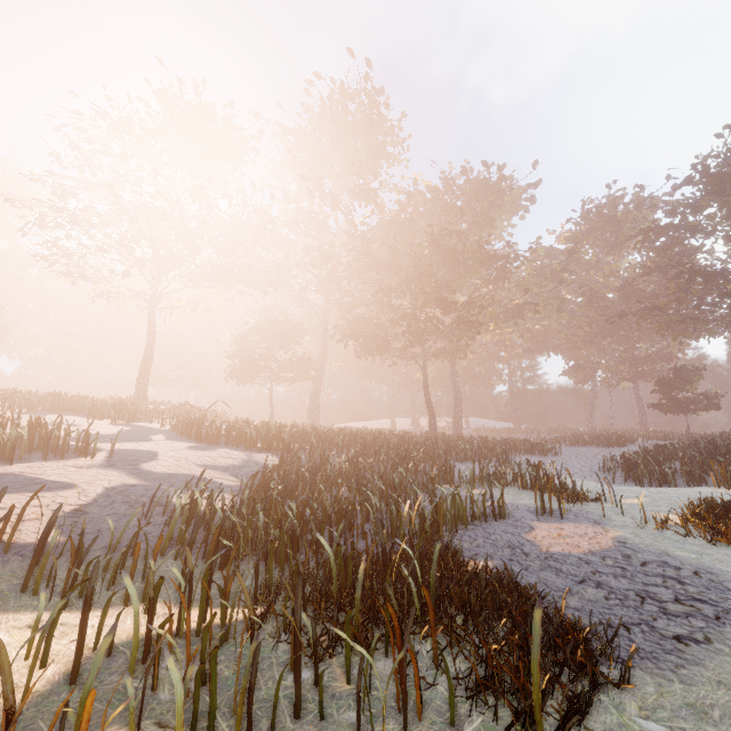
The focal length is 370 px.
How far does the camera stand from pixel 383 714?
3.16 meters

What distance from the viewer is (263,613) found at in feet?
16.5

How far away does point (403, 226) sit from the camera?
40.4 meters

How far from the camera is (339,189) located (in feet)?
145

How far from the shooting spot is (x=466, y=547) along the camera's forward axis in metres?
7.88

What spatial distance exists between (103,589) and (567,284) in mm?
47780

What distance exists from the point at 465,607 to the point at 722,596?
3.77m

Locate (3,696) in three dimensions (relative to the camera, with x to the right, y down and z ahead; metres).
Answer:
(-2.54, 2.32, 2.57)

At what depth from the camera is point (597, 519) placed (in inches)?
377

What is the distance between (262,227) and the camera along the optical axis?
2980 centimetres

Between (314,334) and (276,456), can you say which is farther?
(314,334)

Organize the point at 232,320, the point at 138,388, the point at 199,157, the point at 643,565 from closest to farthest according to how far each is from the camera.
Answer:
the point at 643,565
the point at 138,388
the point at 199,157
the point at 232,320

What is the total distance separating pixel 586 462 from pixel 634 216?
42890mm

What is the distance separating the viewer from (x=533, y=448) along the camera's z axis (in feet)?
99.9

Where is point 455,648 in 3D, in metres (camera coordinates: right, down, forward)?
(1.06, 3.35, 4.33)

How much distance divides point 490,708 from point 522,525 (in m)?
6.65

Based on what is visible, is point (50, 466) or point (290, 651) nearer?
point (290, 651)

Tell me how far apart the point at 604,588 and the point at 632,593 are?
345mm

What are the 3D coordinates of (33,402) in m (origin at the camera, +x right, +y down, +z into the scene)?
(-20.85, 2.33, 22.97)

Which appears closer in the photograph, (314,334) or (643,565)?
(643,565)

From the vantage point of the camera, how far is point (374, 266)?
116ft

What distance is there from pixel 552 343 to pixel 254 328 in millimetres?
48728

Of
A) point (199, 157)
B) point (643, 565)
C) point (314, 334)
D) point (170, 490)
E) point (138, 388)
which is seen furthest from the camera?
point (314, 334)
